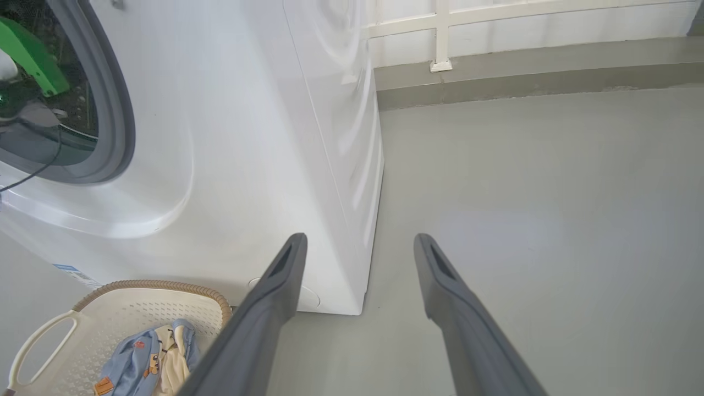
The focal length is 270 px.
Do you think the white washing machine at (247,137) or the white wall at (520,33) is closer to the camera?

Closer: the white washing machine

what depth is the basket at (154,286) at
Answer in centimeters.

39.8 cm or so.

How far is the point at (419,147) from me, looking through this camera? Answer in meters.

Close to 0.734 m.

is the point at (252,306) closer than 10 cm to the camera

yes

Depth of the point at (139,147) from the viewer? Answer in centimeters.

Its depth is about 25.4 cm.

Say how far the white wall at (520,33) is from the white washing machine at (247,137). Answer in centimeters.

Approximately 107.9 cm.

